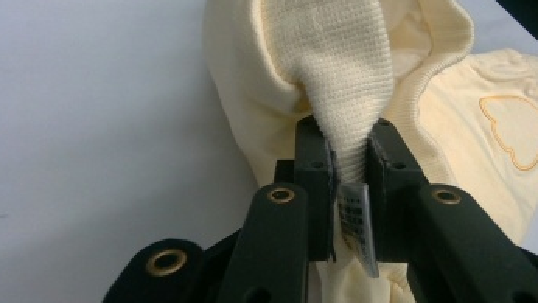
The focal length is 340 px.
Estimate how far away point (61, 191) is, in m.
0.128
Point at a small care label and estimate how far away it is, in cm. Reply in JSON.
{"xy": [355, 227], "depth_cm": 8.9}
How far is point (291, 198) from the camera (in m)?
0.071
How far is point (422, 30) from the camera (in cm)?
16.2
